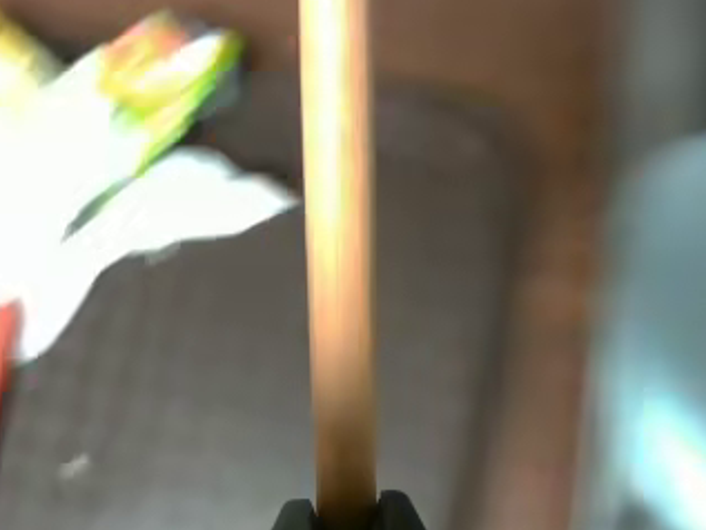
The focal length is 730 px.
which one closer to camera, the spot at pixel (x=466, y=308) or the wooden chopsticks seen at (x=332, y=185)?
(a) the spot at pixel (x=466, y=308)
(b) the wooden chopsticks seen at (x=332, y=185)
(b)

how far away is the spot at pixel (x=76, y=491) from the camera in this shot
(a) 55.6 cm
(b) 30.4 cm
(b)

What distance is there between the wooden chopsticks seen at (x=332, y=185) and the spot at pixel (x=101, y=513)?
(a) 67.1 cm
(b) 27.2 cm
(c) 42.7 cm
(b)

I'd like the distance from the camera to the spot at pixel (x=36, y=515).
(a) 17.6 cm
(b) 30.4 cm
(b)

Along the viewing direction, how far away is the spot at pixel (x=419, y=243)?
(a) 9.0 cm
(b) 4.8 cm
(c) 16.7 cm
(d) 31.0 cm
(d)

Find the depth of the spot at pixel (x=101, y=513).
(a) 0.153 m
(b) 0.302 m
(b)

